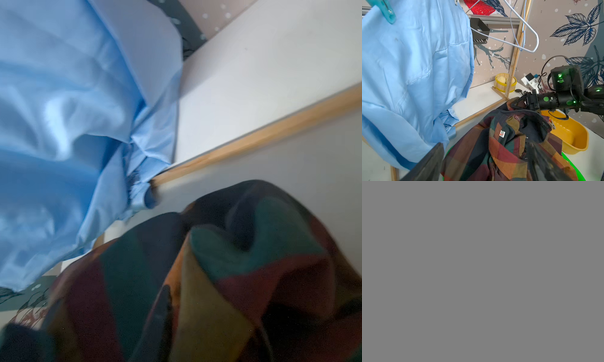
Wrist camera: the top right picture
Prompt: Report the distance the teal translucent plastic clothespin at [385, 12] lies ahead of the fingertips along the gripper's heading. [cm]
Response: approximately 8.7 cm

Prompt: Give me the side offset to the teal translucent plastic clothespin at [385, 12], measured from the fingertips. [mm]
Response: left by 119 mm

